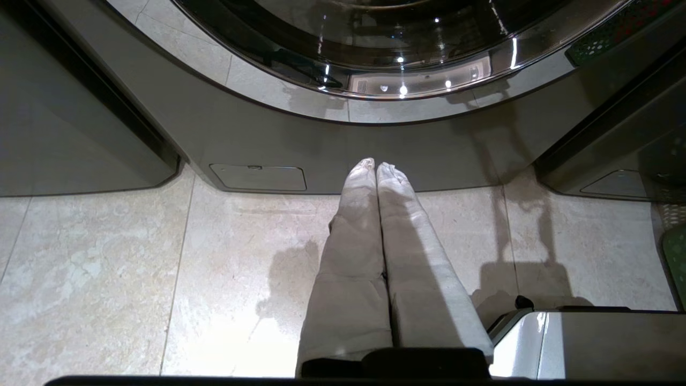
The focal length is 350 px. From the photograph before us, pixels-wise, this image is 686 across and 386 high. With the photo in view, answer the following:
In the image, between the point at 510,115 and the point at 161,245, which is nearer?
the point at 510,115

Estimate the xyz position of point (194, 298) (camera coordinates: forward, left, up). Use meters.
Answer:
(0.659, 0.287, -0.192)

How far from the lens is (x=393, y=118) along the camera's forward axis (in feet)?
1.547

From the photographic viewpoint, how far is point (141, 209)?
71.4 centimetres

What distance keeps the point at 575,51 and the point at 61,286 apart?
905mm

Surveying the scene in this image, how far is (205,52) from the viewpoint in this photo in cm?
34.9

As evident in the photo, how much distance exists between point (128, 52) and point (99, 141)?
0.911 ft

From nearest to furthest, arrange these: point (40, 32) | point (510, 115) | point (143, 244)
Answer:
point (40, 32)
point (510, 115)
point (143, 244)

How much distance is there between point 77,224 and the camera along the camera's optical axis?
27.48 inches

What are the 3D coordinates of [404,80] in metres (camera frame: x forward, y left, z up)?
(0.404, -0.069, 0.135)

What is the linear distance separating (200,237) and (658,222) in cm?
97.0

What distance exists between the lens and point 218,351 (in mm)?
628

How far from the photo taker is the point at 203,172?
0.635 metres

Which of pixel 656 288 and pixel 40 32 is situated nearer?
pixel 40 32

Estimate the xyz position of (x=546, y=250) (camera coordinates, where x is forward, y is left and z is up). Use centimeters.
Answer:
(72.0, -41.9, -11.1)

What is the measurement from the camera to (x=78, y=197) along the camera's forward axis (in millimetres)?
714

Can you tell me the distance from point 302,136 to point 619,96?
0.470 m

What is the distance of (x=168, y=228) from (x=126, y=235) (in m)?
0.082

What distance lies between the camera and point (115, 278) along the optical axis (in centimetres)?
66.7

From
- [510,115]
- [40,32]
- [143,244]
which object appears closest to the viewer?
[40,32]

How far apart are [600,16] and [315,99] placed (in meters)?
0.303

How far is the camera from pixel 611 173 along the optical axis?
655 millimetres

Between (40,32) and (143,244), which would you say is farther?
(143,244)
